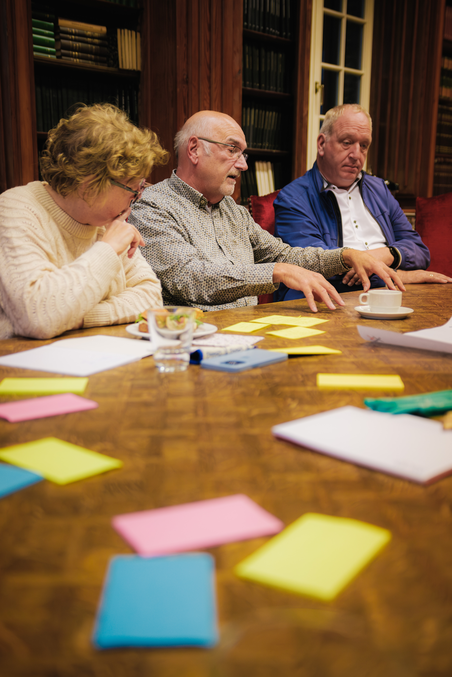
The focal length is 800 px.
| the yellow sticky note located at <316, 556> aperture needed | 6.9 centimetres. |
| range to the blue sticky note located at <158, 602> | 57.9 centimetres. |
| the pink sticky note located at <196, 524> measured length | 13.3 centimetres. |
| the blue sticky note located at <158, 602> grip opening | 8.7 centimetres. |
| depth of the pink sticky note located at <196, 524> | 66.4 centimetres. |
